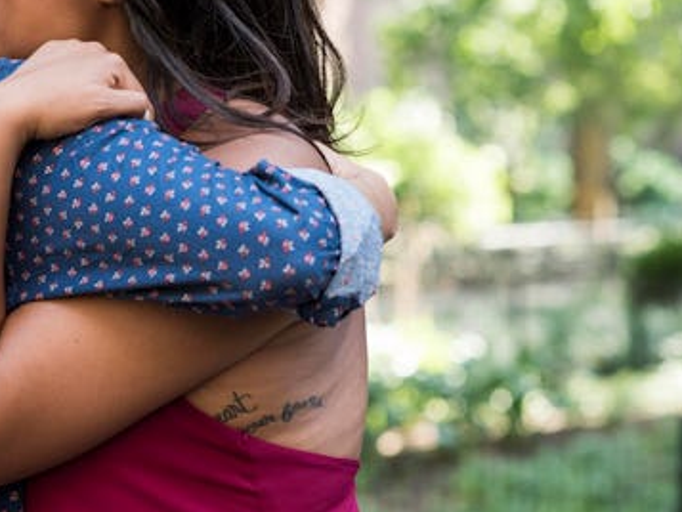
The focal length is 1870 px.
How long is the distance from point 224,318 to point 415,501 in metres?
9.26

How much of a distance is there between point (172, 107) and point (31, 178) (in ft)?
0.74

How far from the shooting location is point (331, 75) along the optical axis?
2.34m

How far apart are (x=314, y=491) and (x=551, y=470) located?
30.9ft

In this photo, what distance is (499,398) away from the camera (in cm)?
1326

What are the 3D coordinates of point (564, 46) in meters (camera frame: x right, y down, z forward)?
(2.96, -2.77, 24.93)

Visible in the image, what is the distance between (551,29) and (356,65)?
1102 cm

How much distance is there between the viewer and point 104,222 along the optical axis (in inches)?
72.9

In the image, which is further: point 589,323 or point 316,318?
point 589,323

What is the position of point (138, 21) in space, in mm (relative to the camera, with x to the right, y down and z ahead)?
(-215, -248, 1984)

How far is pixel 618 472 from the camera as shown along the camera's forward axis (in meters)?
11.3

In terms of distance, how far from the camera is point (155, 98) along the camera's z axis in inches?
80.8

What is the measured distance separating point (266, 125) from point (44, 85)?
0.29 meters

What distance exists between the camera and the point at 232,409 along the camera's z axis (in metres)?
1.98

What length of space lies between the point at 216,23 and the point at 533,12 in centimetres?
2386

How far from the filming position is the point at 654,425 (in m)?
13.6

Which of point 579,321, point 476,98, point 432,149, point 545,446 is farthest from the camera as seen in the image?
point 476,98

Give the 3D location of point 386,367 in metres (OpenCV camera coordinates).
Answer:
(0.33, 0.80, 13.45)

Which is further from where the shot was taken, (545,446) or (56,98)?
(545,446)

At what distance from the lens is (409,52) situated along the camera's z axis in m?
28.4

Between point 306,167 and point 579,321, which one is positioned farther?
point 579,321

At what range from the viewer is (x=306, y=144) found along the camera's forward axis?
2.11m

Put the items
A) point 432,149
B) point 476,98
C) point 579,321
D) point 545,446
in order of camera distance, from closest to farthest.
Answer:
1. point 545,446
2. point 579,321
3. point 432,149
4. point 476,98
